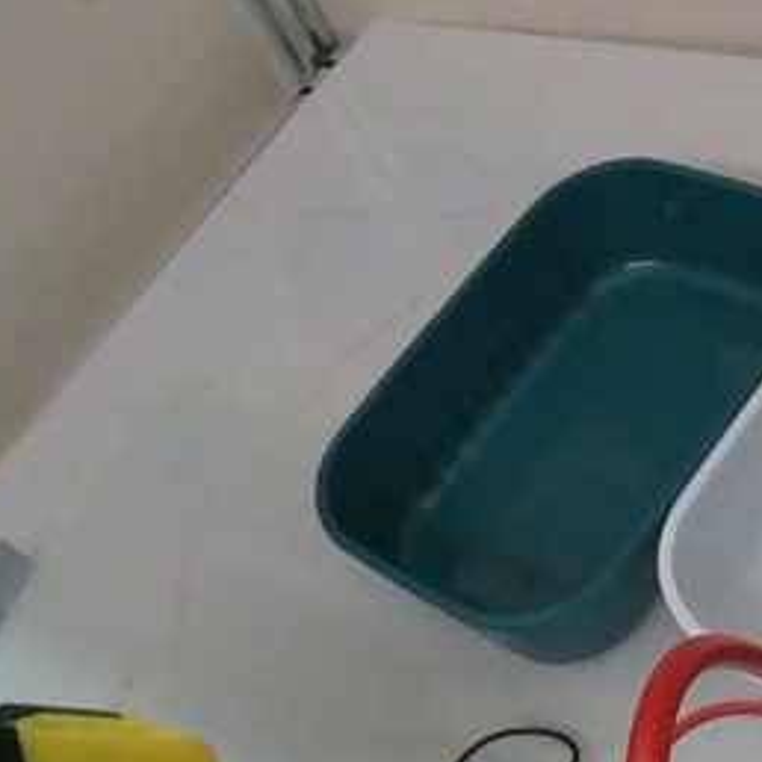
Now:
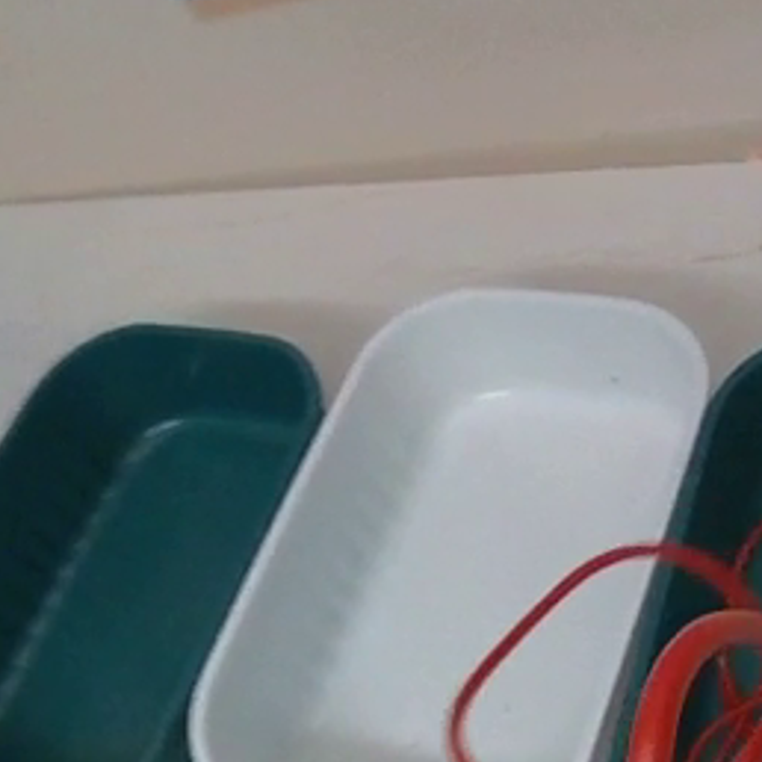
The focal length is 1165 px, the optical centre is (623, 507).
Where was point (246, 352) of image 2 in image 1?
[748, 207]
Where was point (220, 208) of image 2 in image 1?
[714, 69]
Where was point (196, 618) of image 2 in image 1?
[641, 454]
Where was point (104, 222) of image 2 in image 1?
[596, 64]
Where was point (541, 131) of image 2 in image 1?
out of view
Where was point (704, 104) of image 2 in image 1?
out of view
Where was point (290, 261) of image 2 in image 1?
out of view
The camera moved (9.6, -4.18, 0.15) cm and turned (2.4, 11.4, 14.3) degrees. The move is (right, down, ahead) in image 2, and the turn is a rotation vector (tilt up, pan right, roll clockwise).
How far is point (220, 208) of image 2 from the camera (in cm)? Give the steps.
Match in image 1: (714, 69)
Lens distortion: small
Corrected for the turn = (714, 69) rotated by (-2.4, -11.4, -14.3) degrees = (379, 138)
Disparity in x = 379 − 220 = 159 px
Pixels from centre = 379 − 623 = -244 px
Depth = (focal length × move right − pixels from centre × move ahead) ÷ disparity = (1165 × 9.6 − (-244) × 0.15) ÷ 159 = (11184 − (-36.6)) ÷ 159 = 11220.6 ÷ 159 = 70.6 cm
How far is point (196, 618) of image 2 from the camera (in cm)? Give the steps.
Match in image 1: (641, 454)
Lens distortion: small
Corrected for the turn = (641, 454) rotated by (-2.4, -11.4, -14.3) degrees = (401, 528)
Disparity in x = 401 − 196 = 205 px
Pixels from centre = 401 − 623 = -222 px
Depth = (focal length × move right − pixels from centre × move ahead) ÷ disparity = (1165 × 9.6 − (-222) × 0.15) ÷ 205 = (11184 − (-33.3)) ÷ 205 = 11217.3 ÷ 205 = 54.7 cm
